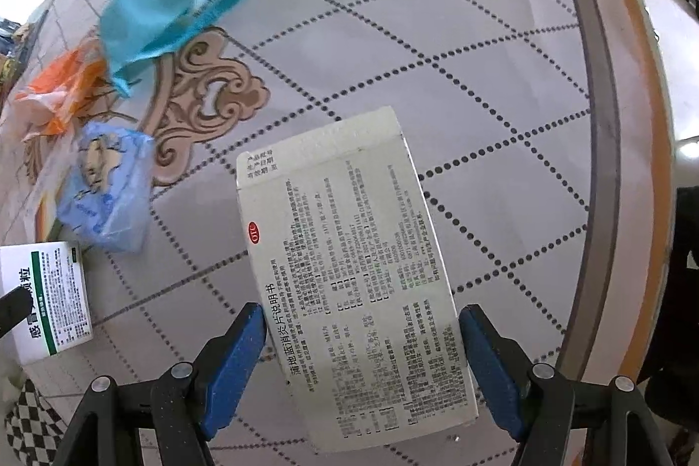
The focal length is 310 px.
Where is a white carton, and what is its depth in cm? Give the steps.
Position in the image: (351, 278)
Opposite edges: (264, 310), (441, 260)
Span in pixels = √((441 - 264)² + (310 - 260)²) = 184 px
True span ≈ 6.9 cm
Distance from the camera = focal length × true span / span in pixels = 310 × 6.9 / 184 = 11.6 cm
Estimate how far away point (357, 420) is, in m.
0.115
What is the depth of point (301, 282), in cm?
11.1
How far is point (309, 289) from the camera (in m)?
0.111
